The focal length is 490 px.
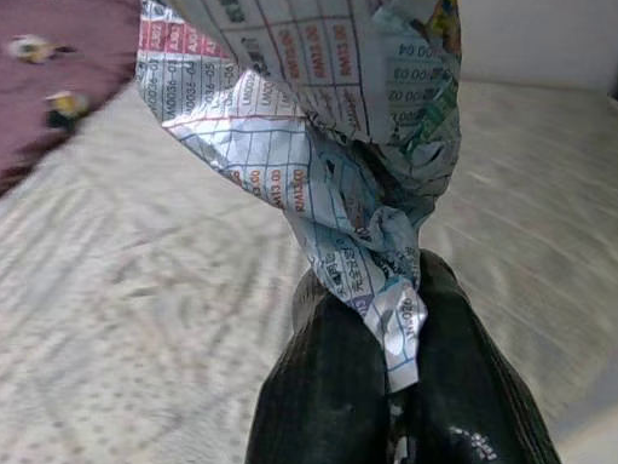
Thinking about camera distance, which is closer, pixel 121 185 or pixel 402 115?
pixel 402 115

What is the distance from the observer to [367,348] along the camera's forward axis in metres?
0.06

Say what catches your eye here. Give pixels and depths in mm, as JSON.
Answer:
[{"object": "paper", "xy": [336, 115], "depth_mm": 63}]

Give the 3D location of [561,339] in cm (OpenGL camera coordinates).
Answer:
(30.8, -13.1, -58.3)

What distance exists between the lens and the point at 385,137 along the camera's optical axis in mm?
67

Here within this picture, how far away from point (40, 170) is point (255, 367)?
545 mm

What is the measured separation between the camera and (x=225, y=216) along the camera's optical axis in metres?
0.75

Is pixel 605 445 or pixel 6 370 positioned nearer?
pixel 605 445

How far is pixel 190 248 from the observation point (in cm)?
68.1

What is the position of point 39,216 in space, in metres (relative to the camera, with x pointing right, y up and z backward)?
(-0.383, 0.022, -0.725)

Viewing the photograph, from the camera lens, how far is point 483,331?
64 mm

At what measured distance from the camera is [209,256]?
26.34 inches

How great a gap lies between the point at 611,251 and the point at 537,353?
293 millimetres

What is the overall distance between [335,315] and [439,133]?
30 mm

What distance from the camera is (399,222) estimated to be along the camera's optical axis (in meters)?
0.07

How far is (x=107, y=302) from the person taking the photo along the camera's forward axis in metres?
0.59

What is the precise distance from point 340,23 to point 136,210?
730 mm

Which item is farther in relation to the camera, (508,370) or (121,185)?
(121,185)
